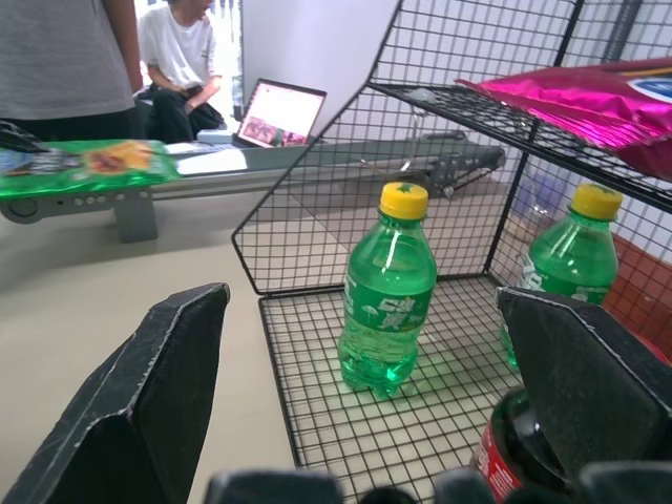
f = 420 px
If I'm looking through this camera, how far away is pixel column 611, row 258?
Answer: Around 28.9 centimetres.
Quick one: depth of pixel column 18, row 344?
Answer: Around 32.4 centimetres.
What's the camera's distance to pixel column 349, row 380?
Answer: Around 31.4 centimetres.
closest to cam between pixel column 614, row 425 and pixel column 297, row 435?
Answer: Pixel column 614, row 425.
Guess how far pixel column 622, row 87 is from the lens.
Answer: Around 13.5 centimetres.
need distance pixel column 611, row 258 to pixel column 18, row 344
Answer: Around 45.0 centimetres.
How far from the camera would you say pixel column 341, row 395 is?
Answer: Around 31.2 centimetres.
